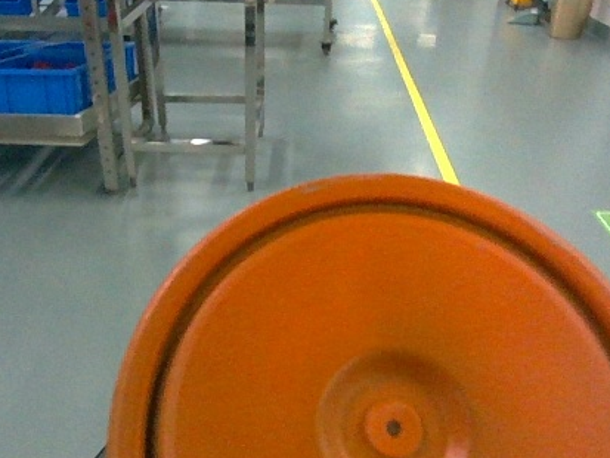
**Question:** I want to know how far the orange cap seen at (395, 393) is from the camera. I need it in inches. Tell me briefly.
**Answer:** About 3.2 in.

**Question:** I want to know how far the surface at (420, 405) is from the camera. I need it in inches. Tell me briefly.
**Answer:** About 3.1 in.

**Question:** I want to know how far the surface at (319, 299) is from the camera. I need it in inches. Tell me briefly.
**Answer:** About 3.1 in.

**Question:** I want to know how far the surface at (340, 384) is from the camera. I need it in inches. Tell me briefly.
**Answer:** About 3.2 in.

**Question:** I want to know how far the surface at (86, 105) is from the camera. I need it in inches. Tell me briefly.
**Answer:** About 81.5 in.

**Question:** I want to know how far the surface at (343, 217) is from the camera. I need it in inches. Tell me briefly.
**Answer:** About 3.1 in.

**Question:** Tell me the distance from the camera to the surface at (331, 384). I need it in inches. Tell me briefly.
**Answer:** Somewhere near 3.2 in.

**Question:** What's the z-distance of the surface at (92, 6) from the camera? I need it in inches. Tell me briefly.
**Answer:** 73.0 in from the camera.

